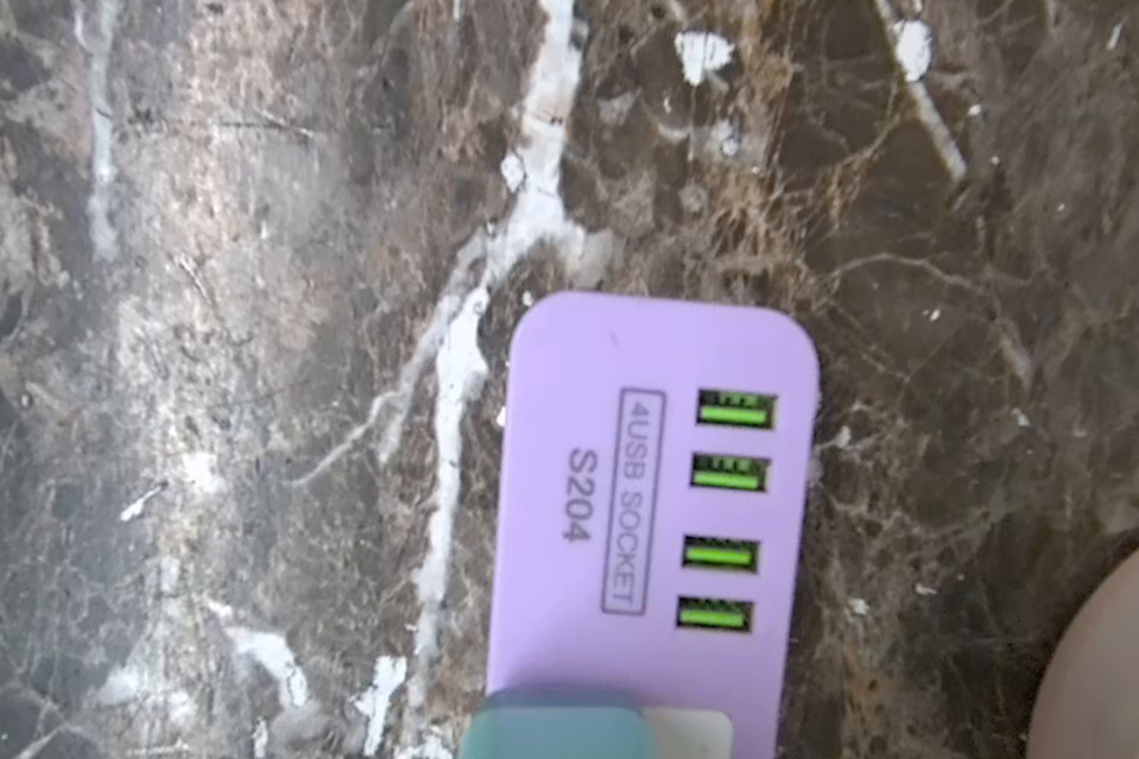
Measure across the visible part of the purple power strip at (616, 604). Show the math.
Actual size ≈ 4.8 cm
Edge pixels: (493, 590), (789, 625)
Size in pixels = √((789 - 493)² + (625 - 590)²) = 298 px
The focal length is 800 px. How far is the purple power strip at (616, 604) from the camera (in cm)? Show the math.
Depth = focal length · actual size / size in pixels = 800 · 4.8 / 298 = 12.9 cm
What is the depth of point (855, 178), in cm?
15.0
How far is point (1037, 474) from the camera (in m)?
0.159
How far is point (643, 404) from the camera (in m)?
0.124
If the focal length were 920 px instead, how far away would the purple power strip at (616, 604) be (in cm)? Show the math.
Depth = focal length · actual size / size in pixels = 920 · 4.8 / 298 = 14.8 cm
